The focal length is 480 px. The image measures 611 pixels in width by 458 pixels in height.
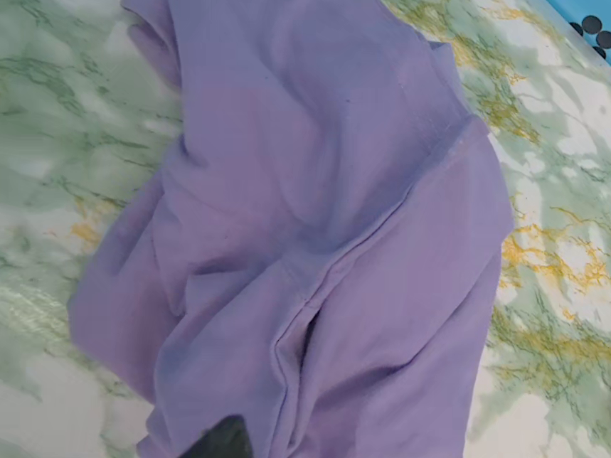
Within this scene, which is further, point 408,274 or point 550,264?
point 550,264

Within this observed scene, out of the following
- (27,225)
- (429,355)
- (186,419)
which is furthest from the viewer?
(27,225)

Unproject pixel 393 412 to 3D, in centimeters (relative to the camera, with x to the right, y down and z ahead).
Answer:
(4.7, 8.8, 25.5)

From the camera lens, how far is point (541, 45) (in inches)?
14.78

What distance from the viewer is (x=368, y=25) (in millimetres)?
257

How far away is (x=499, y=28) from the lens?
0.370m

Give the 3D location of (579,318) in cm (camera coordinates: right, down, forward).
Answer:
(20.6, 6.9, 33.3)

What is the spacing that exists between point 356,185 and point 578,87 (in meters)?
0.279

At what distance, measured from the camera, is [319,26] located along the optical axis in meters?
0.263

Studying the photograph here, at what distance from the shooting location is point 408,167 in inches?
9.31

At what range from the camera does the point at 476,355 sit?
28.3 centimetres

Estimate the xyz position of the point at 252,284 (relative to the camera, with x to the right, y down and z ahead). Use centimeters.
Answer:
(-2.1, 2.3, 25.0)

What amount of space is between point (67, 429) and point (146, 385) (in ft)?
0.102

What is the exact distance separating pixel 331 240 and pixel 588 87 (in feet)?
1.006

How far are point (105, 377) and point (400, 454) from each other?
144mm

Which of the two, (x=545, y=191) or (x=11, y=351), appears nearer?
(x=11, y=351)

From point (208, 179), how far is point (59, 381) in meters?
0.105

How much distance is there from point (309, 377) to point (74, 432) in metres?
0.102

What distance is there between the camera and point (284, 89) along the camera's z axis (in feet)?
0.833

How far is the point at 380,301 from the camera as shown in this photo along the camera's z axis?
246 millimetres

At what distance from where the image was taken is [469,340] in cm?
27.8

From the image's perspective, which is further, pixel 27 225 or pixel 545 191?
pixel 545 191

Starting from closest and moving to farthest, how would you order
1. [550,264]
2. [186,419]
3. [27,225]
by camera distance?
1. [186,419]
2. [27,225]
3. [550,264]
